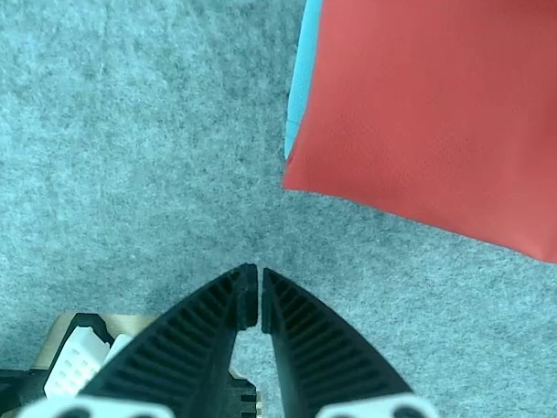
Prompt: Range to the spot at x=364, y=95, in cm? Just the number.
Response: 12.9

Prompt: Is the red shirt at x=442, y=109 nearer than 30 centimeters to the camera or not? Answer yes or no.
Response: yes

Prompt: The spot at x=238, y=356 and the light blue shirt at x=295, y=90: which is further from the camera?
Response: spot at x=238, y=356

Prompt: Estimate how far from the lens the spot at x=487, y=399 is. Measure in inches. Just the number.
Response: 10.7

